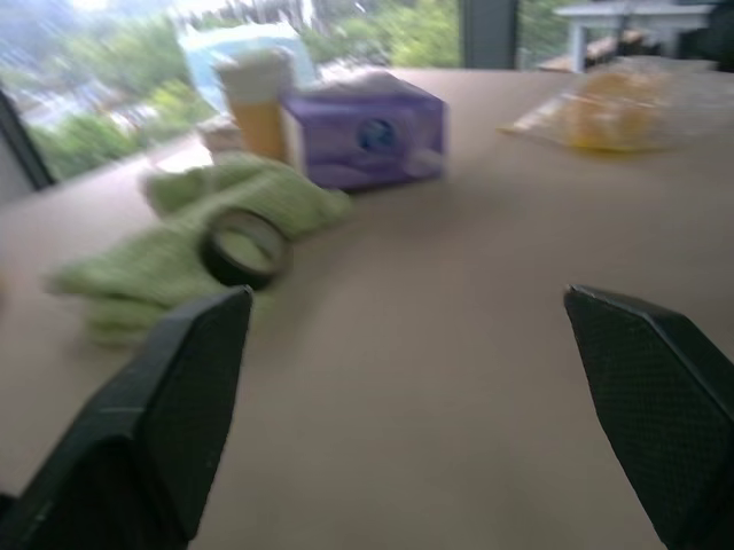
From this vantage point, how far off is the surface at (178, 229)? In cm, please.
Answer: ~26.0 centimeters.
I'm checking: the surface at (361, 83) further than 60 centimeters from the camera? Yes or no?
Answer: No.
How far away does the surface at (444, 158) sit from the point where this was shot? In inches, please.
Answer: ~13.5 inches.
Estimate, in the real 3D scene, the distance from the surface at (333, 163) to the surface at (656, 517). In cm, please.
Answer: ~28.5 centimeters.
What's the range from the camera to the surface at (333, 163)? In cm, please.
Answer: ~32.0 centimeters.
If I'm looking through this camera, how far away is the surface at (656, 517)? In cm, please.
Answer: ~7.0 centimeters.
